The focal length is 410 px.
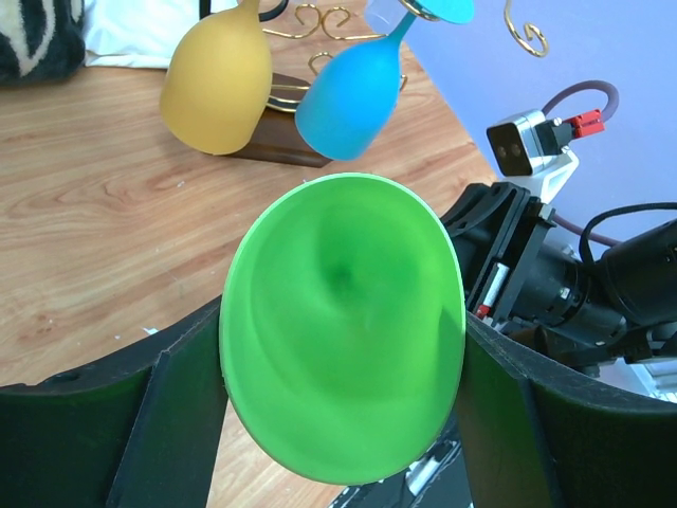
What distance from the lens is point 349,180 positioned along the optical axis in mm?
116

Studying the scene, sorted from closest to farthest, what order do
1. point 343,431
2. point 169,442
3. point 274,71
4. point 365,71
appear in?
point 169,442, point 343,431, point 365,71, point 274,71

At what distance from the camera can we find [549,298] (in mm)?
279

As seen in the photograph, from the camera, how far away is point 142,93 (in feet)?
1.483

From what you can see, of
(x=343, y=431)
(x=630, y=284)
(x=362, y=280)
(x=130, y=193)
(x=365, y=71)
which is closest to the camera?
(x=343, y=431)

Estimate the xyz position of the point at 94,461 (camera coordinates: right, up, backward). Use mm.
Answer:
(-39, -32, -64)

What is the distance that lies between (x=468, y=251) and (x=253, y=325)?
181 mm

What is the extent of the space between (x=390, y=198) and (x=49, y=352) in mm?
336

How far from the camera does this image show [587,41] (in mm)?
624

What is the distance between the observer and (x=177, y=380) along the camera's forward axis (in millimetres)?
91

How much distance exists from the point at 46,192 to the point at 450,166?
1.815 ft

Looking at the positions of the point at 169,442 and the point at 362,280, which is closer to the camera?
the point at 169,442

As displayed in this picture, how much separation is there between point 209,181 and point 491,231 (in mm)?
314

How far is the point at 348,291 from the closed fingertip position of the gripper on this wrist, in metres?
0.009

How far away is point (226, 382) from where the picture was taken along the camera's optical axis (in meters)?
0.114

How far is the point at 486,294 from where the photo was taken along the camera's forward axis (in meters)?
0.262

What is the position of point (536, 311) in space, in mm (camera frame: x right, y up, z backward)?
(133, -37, -285)

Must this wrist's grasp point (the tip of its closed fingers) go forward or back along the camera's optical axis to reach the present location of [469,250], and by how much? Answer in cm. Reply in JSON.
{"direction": "forward", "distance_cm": 12.1}

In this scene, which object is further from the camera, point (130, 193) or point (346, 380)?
point (130, 193)

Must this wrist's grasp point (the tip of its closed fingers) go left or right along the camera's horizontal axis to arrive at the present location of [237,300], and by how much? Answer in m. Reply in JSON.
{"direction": "left", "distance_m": 0.030}

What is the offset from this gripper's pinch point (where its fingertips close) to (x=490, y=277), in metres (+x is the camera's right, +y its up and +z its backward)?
(0.093, 0.006, -0.113)

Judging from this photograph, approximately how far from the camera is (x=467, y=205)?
29.1 centimetres

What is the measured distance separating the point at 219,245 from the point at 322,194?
0.336m

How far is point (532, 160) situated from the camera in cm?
27.7

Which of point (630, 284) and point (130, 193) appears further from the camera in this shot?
point (130, 193)

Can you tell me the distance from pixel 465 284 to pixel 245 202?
28.5 centimetres

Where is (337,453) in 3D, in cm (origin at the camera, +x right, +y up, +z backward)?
(-0.2, -5.5, -11.7)
